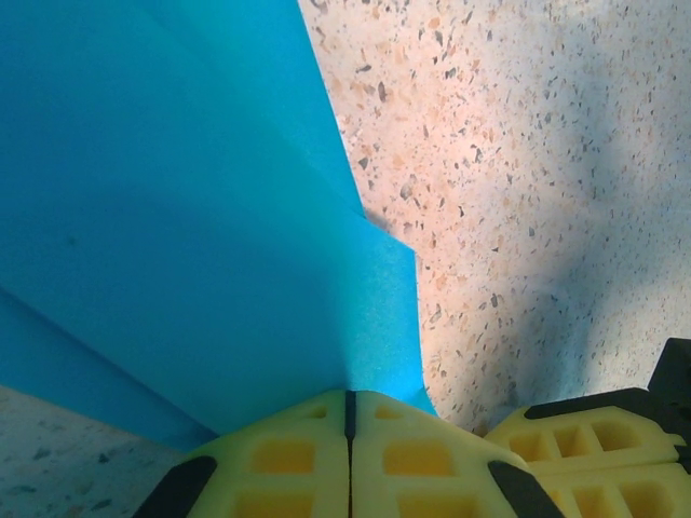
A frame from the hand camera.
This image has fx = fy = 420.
Input: The spot at (254, 43) — depth?
Output: about 64 millimeters
Input: what depth is the spot at (593, 486) at
Output: about 106 millimeters
Input: depth of the spot at (251, 331)
Output: about 74 millimeters
Input: The spot at (135, 427) and the spot at (592, 403): how much farther off is the second one?
Output: about 61 millimeters
Input: At what distance from the camera does the spot at (241, 86) appear?
Output: about 64 millimeters
